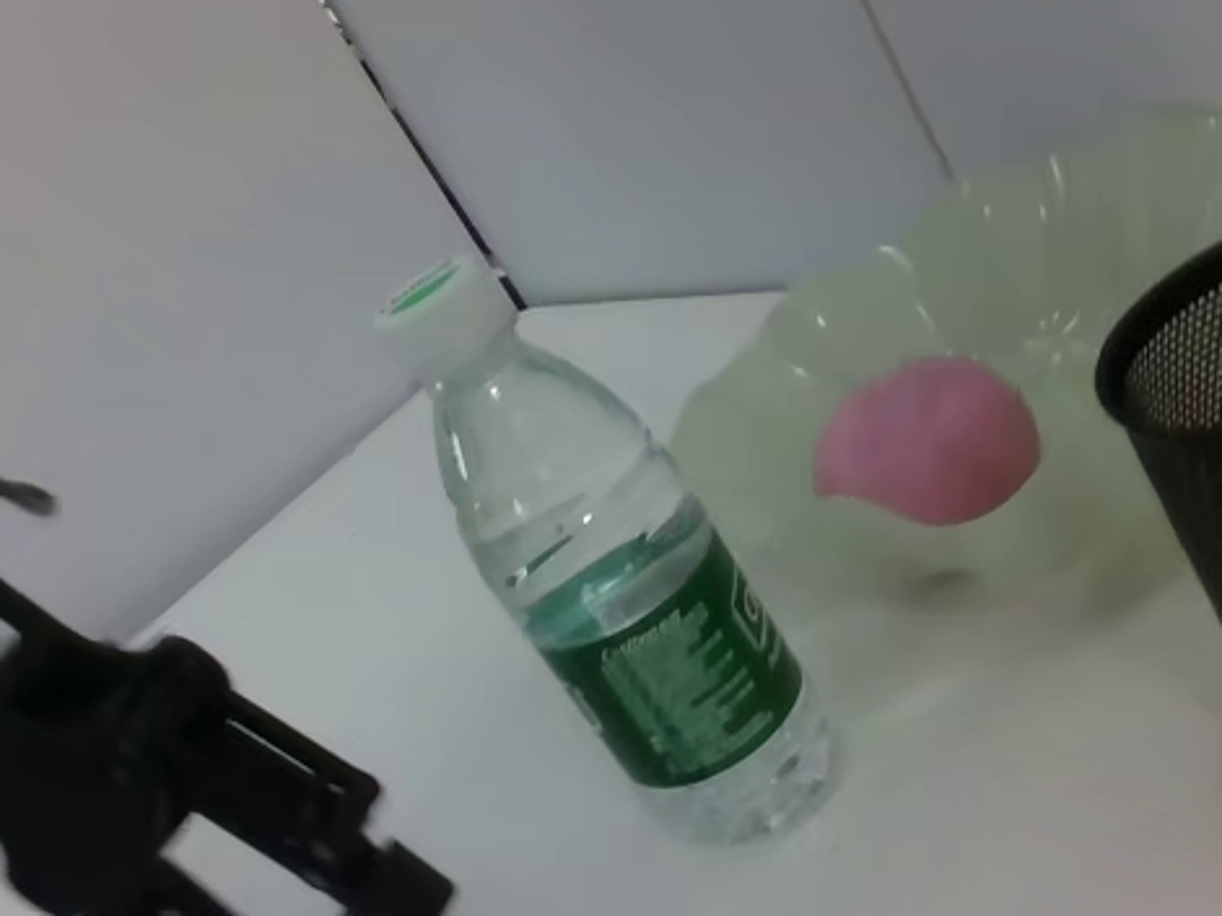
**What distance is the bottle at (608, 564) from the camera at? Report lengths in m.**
0.400

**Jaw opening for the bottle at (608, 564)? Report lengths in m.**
0.057

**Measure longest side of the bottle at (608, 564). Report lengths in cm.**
18.1

